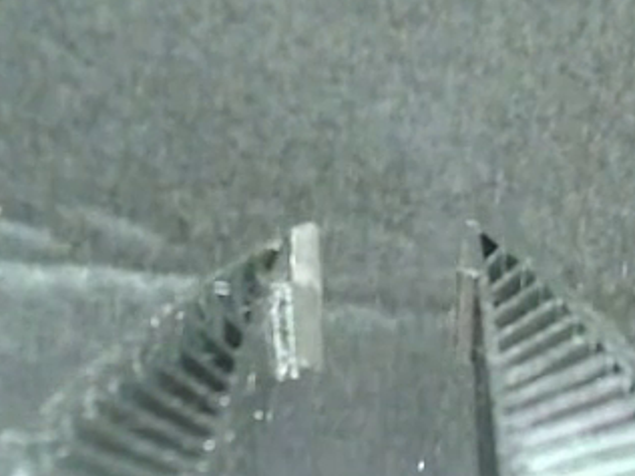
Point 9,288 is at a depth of 12.6 cm.
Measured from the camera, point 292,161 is 12.6 cm away.
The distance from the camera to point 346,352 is 13.1 cm.
